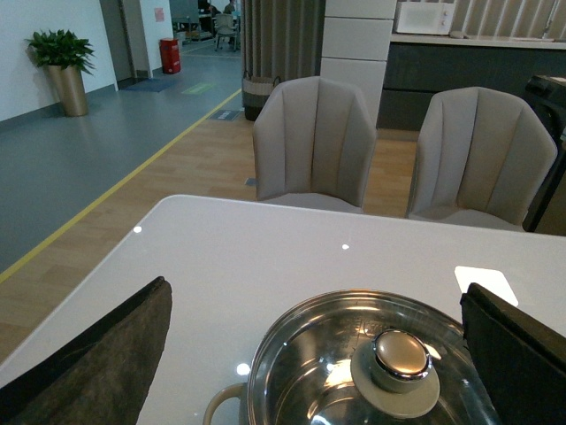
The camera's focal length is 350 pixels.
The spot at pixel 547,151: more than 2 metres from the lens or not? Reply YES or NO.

NO

